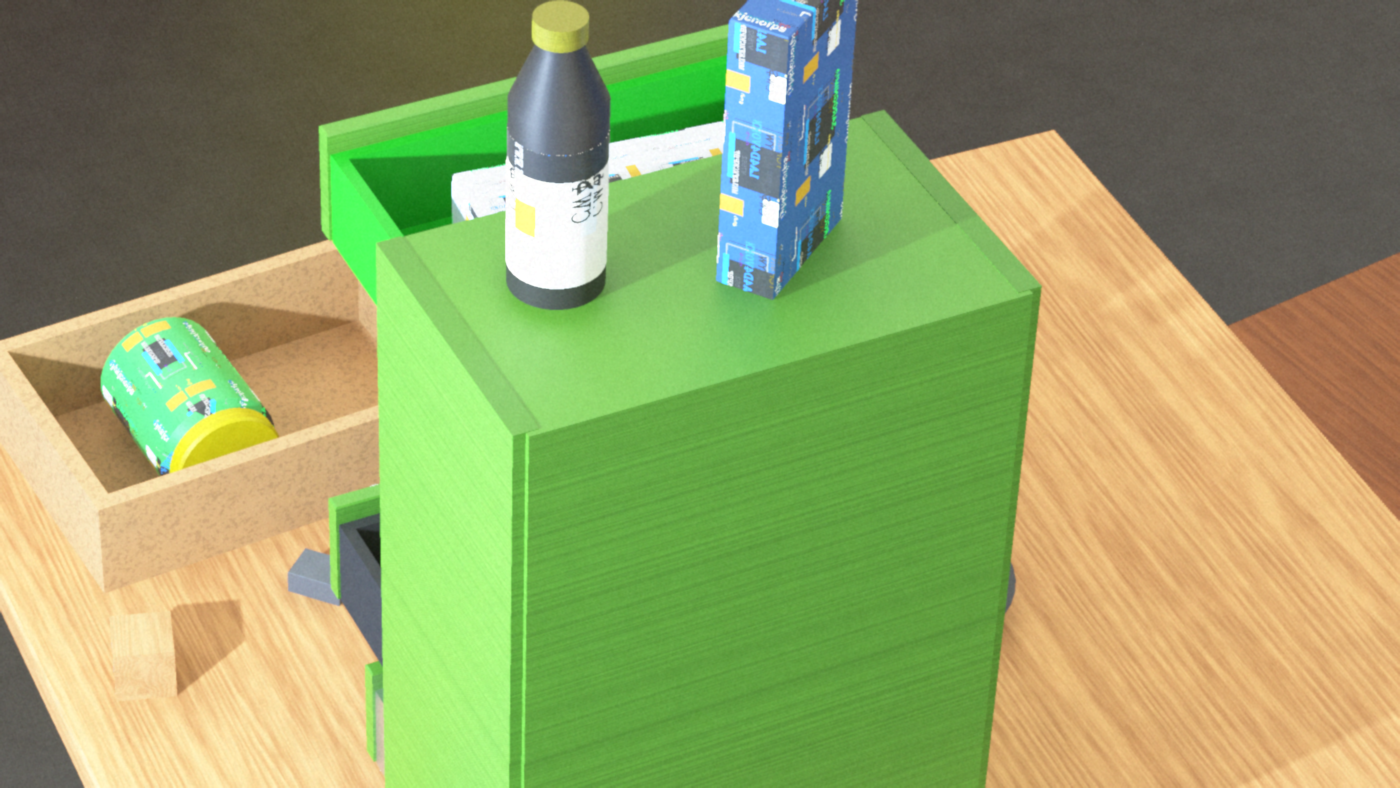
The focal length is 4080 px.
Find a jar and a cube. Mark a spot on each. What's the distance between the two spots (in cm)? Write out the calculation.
Jar: pixel (181, 396), depth ≈ 282.2 cm
Cube: pixel (143, 656), depth ≈ 268.8 cm
Gap across the image ≈ 17.1 cm
Depth gap = 282.2 - 268.8 = 13.4 cm
Total distance = √(gap across the image² + depth gap²) = √(17.1² + 13.4²) = 21.7 cm
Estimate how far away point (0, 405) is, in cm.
288.2
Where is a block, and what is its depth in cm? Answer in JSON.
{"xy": [312, 577], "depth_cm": 278.5}
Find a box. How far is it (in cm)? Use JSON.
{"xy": [783, 137], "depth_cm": 219.0}
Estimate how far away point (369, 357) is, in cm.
299.7
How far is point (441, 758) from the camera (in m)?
2.428
